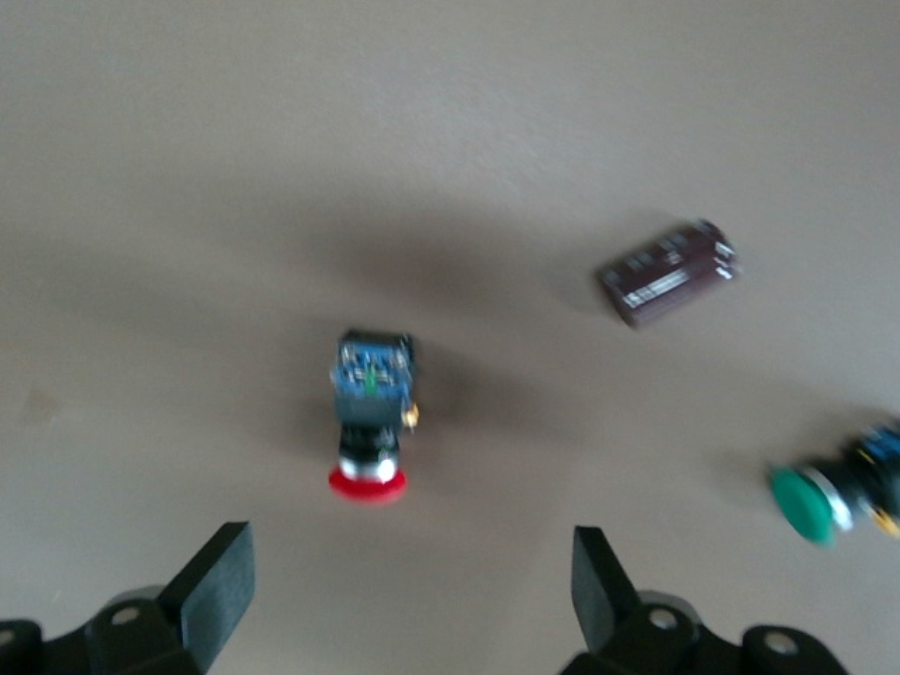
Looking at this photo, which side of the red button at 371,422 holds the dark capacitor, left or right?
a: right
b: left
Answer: a
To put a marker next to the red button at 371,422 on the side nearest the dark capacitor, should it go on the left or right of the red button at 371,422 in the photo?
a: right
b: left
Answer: a
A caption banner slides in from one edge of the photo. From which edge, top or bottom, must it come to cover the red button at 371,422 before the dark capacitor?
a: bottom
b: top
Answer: a
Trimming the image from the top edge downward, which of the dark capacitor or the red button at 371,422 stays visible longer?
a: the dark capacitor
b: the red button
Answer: b
